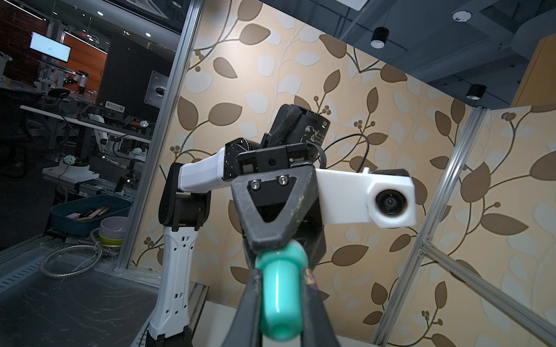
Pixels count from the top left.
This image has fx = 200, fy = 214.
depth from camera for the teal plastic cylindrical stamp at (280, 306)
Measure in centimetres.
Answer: around 7.8 cm
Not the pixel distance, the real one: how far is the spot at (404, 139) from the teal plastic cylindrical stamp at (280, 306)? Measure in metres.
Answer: around 0.838 m
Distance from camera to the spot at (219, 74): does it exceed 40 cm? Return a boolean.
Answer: true
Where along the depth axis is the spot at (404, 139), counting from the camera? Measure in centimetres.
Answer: around 74.9 cm
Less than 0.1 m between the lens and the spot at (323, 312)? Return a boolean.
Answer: true
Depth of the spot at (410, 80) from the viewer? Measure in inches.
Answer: around 28.3 in
